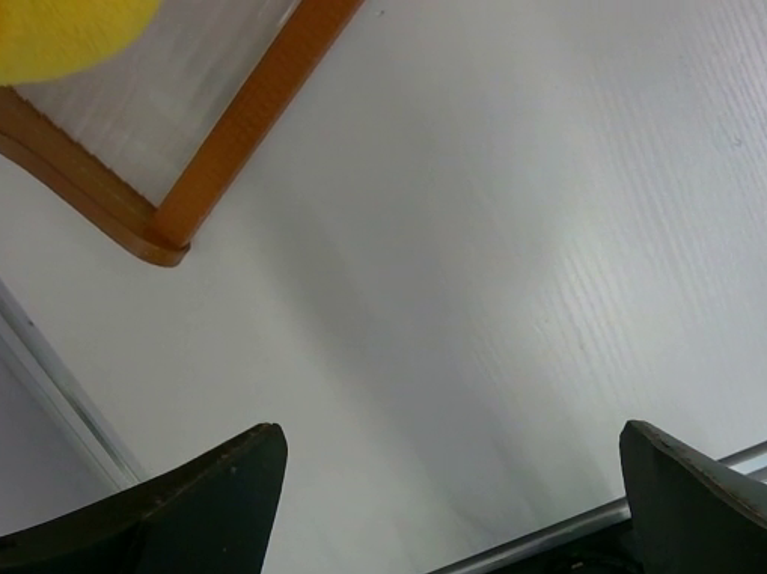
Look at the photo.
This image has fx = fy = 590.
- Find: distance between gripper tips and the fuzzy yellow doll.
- 123 millimeters
